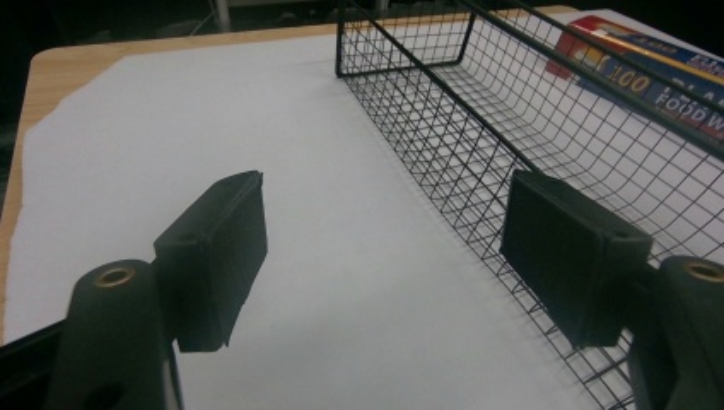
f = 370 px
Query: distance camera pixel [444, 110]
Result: Roughly 34.7 cm from the viewpoint.
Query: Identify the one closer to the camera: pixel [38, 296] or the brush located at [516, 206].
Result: I'd need a view that shows the brush, and this one doesn't.
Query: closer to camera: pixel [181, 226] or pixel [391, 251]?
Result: Pixel [181, 226], I think.
